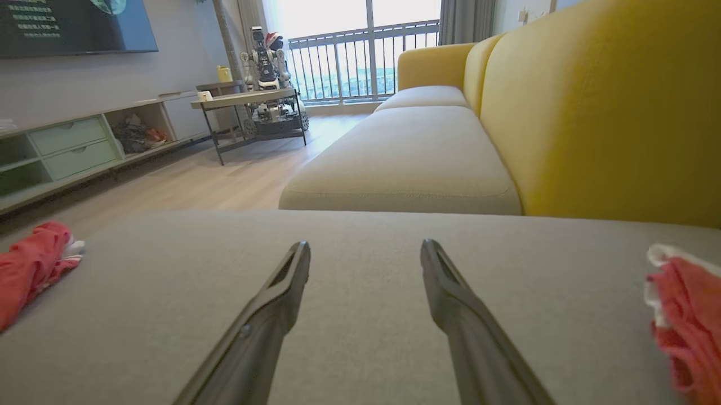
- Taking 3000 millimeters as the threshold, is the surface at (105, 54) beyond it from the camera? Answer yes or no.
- No.
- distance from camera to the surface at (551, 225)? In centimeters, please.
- 35.0 centimeters.
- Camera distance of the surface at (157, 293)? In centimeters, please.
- 29.8 centimeters.
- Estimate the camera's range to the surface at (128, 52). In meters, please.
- 1.956 meters.
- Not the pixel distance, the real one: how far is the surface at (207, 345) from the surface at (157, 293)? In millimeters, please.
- 116 millimeters.
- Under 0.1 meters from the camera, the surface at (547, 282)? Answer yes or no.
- No.
